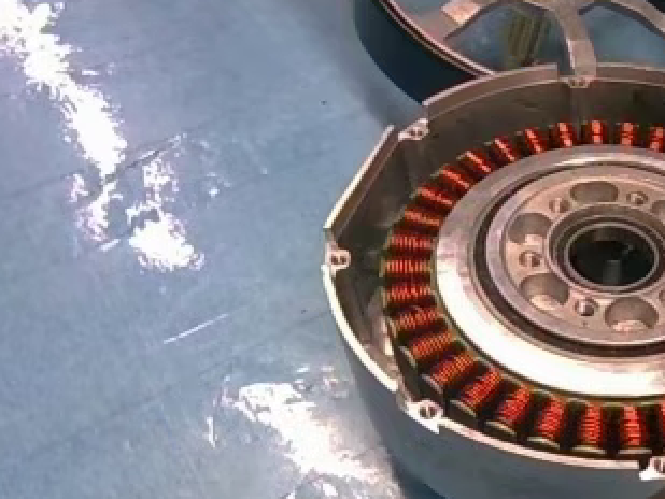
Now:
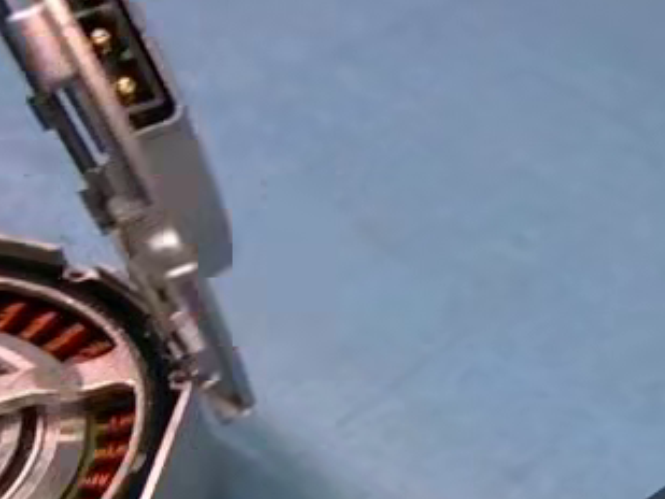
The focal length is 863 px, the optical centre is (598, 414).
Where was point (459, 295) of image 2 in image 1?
out of view
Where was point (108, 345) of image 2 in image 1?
out of view
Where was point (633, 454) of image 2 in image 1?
out of view
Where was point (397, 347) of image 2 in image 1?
out of view
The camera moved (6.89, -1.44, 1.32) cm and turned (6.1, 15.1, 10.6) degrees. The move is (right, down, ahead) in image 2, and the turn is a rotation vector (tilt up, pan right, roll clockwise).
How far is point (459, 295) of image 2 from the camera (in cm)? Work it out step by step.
In image 1: out of view, so can't triangulate
Estimated depth ≈ 21.4 cm
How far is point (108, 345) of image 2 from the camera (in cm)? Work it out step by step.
In image 1: out of view, so can't triangulate
Estimated depth ≈ 15.0 cm
